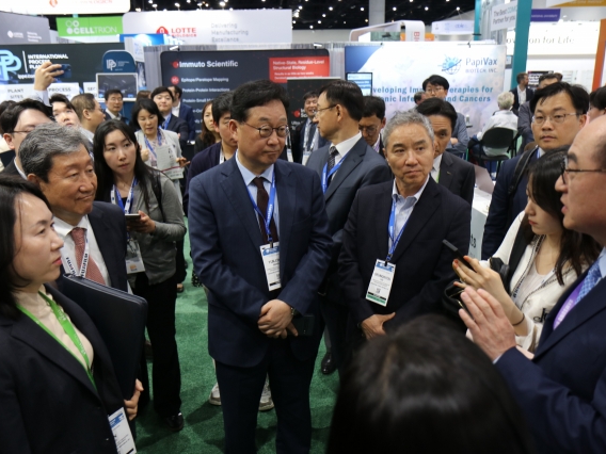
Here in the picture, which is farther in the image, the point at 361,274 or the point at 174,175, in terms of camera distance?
the point at 174,175

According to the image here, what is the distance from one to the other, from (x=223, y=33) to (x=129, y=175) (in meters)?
13.2

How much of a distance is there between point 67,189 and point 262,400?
1773 mm

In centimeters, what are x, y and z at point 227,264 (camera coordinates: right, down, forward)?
(-31, 16, 190)

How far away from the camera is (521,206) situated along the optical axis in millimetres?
2460

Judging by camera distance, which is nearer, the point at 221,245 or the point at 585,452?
the point at 585,452

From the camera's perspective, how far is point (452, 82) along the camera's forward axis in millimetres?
9562

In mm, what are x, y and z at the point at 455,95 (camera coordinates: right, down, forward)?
(3176, -2751, 9625)

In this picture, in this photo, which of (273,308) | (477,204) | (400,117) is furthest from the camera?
(477,204)

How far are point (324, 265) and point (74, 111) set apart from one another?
3104mm

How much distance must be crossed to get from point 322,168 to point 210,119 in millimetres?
1835

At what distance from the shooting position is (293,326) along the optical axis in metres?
1.92

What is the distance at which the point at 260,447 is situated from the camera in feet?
8.22

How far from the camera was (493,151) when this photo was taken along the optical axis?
6729 mm

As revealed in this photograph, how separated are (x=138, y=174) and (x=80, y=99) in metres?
2.61

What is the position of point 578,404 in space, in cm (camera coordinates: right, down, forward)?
(57, 37, 95)

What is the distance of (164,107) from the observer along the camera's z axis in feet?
20.9

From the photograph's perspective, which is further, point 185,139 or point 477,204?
point 185,139

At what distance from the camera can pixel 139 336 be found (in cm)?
133

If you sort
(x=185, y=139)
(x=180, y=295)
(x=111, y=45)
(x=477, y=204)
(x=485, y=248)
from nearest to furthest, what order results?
1. (x=485, y=248)
2. (x=477, y=204)
3. (x=180, y=295)
4. (x=185, y=139)
5. (x=111, y=45)

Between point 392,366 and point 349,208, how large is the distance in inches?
79.0

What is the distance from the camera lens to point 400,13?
97.5ft

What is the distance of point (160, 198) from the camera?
2477mm
